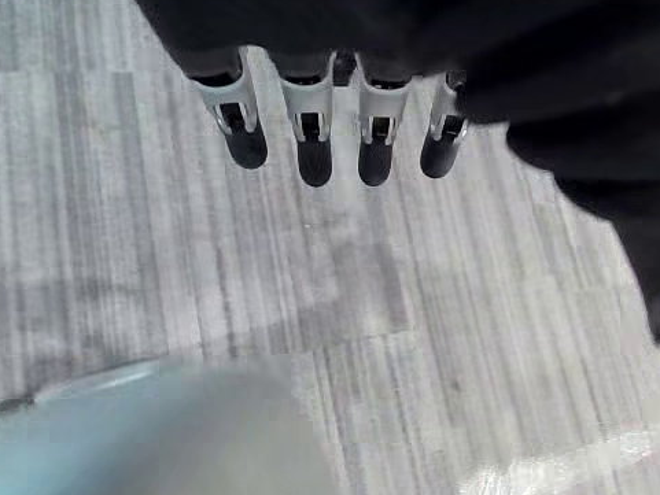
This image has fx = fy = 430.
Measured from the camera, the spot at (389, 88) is 5.3 inches away.
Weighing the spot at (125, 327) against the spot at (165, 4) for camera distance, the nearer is the spot at (165, 4).
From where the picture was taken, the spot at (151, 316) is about 22.1 inches away.
